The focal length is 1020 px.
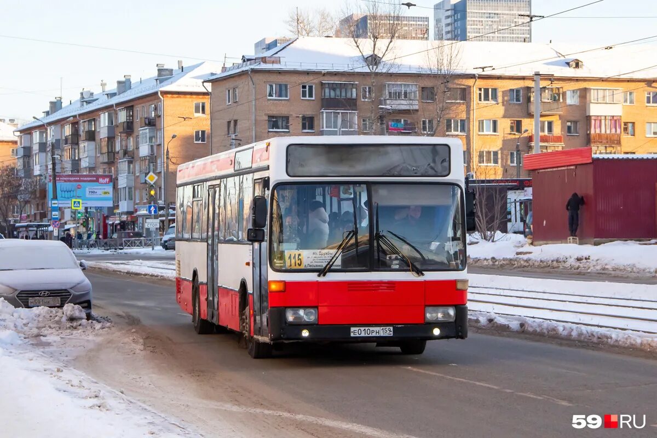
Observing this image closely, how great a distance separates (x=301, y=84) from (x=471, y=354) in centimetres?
6712

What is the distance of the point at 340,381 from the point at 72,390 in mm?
2696

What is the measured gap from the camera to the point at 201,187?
49.4 feet

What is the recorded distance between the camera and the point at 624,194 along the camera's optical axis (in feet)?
119

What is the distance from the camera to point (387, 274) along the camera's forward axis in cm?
1090

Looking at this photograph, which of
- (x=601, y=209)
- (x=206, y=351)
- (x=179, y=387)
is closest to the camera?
(x=179, y=387)

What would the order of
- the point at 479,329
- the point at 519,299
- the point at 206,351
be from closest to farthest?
the point at 206,351 → the point at 479,329 → the point at 519,299

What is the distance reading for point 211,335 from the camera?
1519 cm

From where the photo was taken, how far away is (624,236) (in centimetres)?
3638

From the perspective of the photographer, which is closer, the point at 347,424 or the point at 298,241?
the point at 347,424

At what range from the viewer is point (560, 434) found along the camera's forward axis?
7168 millimetres

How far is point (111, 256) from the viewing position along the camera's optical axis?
5962 centimetres

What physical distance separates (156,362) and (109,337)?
3.12m

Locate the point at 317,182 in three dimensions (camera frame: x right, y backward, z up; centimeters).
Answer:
(-12, -1106, 40)

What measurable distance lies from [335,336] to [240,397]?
1940 millimetres

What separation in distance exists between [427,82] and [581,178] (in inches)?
1677

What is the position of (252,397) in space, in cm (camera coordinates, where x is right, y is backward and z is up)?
(-68, -910, -160)

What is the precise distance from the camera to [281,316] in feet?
35.4

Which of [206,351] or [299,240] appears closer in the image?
[299,240]

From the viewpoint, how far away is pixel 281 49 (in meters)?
79.1

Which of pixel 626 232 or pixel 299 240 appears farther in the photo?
pixel 626 232

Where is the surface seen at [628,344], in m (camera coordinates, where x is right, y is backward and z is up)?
(3.74, -12.67, -1.56)

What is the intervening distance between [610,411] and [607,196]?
96.3 feet
